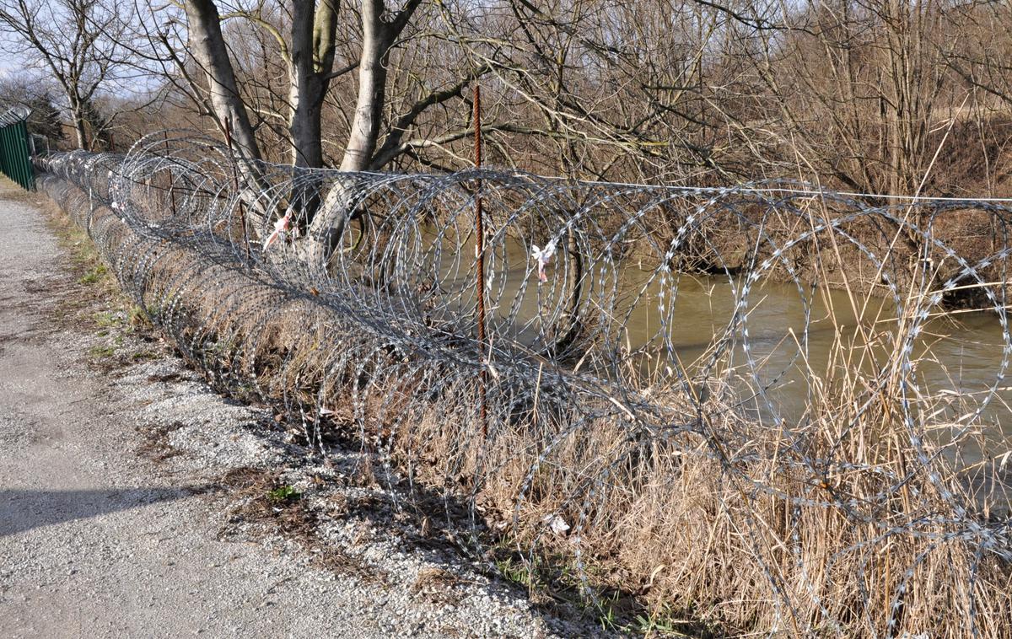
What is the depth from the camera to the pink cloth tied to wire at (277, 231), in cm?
562.1
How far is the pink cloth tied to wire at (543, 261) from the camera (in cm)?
383.4
